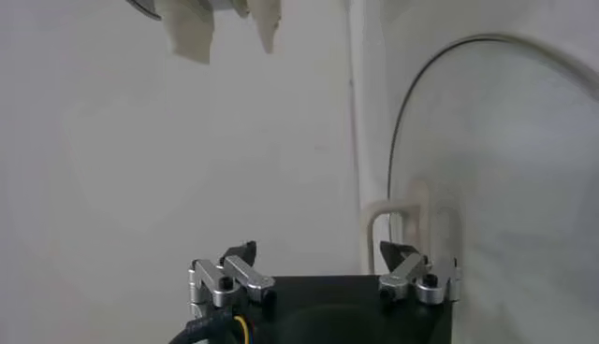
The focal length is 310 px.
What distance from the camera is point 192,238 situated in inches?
22.03

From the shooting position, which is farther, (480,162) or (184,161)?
(184,161)

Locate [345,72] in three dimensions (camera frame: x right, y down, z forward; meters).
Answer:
(0.080, -0.181, 0.533)

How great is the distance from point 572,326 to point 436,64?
0.183 m

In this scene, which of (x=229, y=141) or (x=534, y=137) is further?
(x=229, y=141)

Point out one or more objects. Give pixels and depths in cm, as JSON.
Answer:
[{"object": "lid", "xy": [496, 167], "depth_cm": 17.6}]

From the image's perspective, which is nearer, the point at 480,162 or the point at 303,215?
the point at 480,162

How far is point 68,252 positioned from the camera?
546 mm

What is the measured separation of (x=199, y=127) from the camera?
1.752 ft

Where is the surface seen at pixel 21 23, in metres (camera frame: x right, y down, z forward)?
(-0.448, -0.247, 0.496)

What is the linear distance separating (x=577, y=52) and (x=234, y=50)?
19.03 inches

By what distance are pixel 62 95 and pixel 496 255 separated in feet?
2.092

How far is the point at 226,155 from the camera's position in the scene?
0.542m

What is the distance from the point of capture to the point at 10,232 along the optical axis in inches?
20.92

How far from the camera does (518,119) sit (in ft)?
0.513

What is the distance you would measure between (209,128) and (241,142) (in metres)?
0.061

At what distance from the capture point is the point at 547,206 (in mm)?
143

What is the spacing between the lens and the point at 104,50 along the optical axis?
50.9cm
